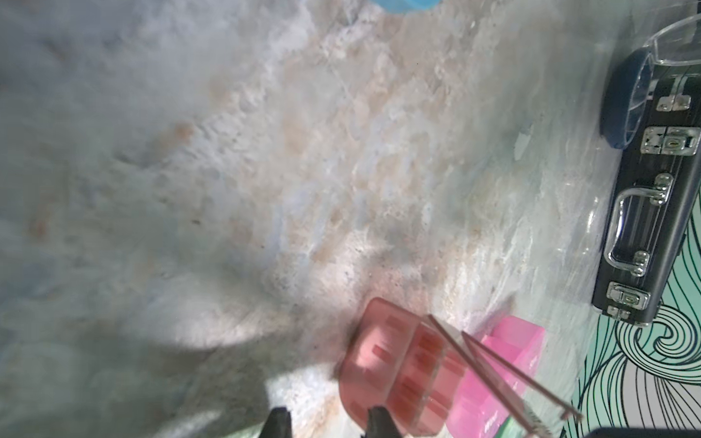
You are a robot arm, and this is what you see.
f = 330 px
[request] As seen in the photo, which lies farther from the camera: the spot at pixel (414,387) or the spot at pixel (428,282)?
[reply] The spot at pixel (428,282).
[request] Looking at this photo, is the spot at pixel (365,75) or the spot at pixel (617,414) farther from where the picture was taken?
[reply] The spot at pixel (617,414).
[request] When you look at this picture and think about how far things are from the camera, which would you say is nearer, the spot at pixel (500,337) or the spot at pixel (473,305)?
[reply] The spot at pixel (473,305).
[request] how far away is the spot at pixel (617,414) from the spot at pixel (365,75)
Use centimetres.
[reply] 82.8 cm.
